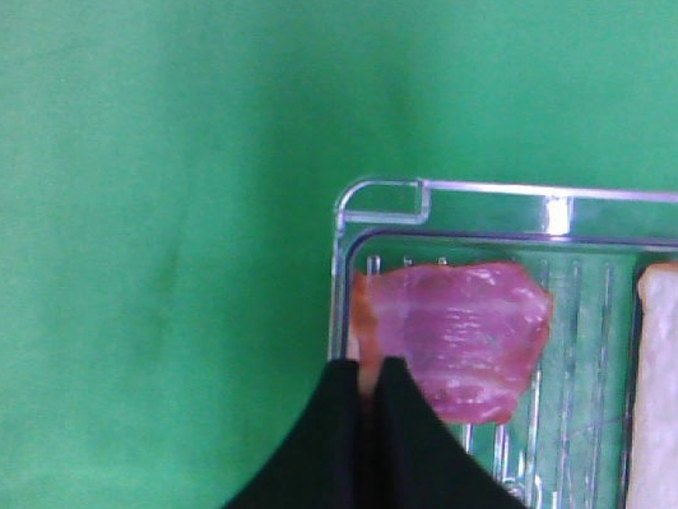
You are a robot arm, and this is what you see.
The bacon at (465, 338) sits 8in from the camera.
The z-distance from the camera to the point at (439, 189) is 7in.
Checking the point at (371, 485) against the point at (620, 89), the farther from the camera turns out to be the point at (620, 89).
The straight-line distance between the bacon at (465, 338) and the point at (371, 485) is 4in.
